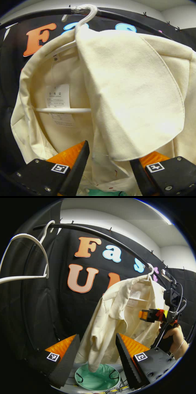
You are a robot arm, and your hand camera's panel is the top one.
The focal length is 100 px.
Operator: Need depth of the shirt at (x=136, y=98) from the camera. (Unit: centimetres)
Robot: 7.2cm
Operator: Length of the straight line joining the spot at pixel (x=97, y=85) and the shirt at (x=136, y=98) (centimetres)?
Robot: 3.2cm
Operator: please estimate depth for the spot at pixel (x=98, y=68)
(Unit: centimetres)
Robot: 7.6cm
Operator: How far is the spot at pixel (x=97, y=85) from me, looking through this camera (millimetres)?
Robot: 74mm
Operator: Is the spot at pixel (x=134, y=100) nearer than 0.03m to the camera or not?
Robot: no
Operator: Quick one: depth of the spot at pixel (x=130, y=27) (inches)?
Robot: 26.5in
